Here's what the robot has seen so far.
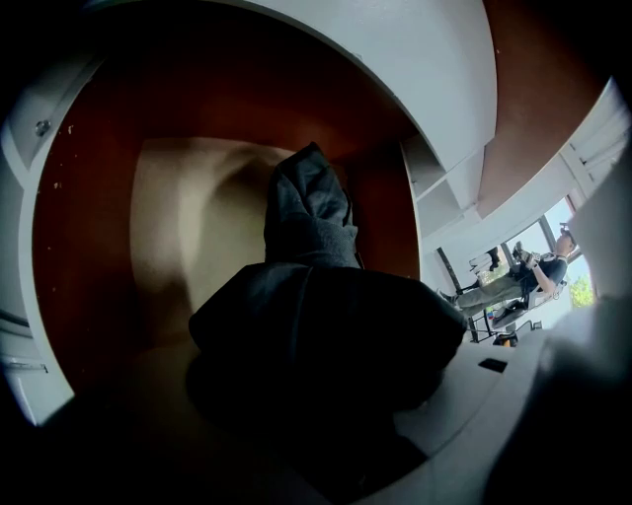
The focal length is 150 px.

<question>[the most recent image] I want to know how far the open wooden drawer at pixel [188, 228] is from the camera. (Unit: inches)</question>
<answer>Around 4.4 inches.</answer>
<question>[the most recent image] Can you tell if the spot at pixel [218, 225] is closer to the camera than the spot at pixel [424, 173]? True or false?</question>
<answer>True.</answer>
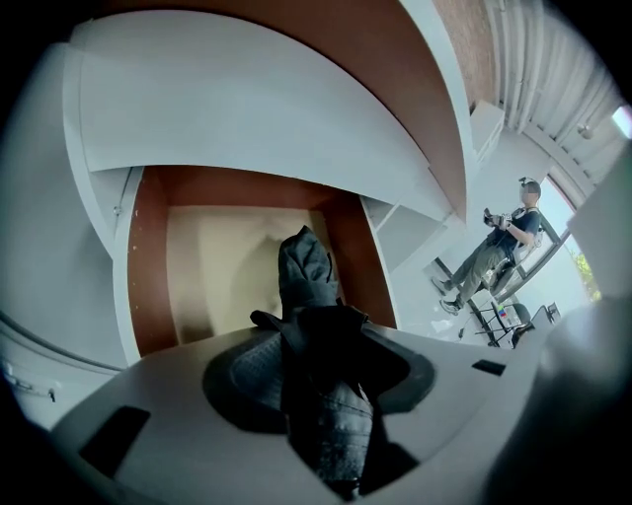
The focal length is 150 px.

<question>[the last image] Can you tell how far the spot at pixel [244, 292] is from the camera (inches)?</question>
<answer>Around 7.5 inches.</answer>
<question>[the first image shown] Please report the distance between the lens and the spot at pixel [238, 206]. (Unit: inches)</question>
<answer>Around 5.5 inches.</answer>
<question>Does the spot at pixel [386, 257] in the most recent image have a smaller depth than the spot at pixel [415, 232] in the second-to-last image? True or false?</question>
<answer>False.</answer>
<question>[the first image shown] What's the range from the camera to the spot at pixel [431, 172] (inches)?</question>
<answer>Around 5.6 inches.</answer>
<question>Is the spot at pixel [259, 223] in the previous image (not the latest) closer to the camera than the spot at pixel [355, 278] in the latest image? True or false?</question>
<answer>True.</answer>
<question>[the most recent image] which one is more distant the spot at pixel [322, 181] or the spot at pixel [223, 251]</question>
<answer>The spot at pixel [223, 251].</answer>
